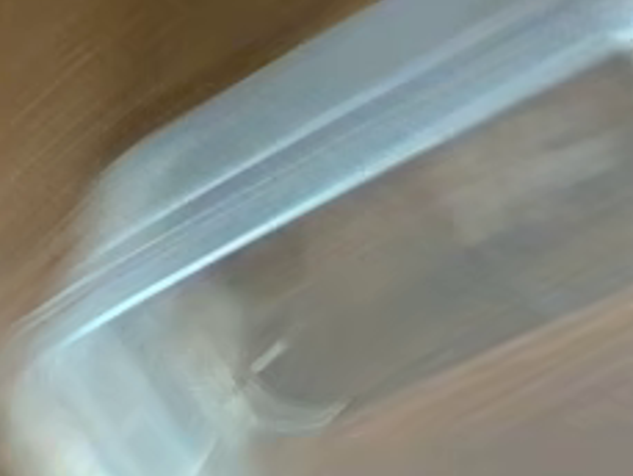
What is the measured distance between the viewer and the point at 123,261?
10.13 inches

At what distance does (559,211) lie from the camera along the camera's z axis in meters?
0.277

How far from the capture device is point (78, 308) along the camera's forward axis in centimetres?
26.0

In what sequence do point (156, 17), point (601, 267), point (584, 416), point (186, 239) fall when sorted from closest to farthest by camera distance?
1. point (156, 17)
2. point (186, 239)
3. point (601, 267)
4. point (584, 416)

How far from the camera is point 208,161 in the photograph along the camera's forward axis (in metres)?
0.250

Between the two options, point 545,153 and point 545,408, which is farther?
point 545,408

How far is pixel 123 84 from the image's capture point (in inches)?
9.31

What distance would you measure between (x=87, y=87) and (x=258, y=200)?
0.058m

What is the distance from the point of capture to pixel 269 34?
0.240 meters

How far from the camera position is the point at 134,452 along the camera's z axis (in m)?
0.284

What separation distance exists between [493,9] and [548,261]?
77 mm

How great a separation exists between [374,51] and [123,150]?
72 millimetres

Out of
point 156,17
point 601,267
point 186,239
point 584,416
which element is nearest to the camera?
point 156,17

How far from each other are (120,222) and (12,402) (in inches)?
2.76

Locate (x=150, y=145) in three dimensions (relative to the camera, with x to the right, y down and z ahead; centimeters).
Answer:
(-4.6, -2.6, 24.5)

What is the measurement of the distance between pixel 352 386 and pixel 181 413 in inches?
2.12

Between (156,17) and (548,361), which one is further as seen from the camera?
(548,361)

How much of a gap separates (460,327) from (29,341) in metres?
0.130

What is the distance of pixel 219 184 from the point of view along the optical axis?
0.253 meters

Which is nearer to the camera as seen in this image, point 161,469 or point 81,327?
point 81,327

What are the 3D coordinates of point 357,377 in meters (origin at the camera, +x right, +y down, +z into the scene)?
(0.011, 0.043, 0.288)

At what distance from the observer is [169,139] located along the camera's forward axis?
245 millimetres

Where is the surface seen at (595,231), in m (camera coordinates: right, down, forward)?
(0.077, -0.002, 0.282)
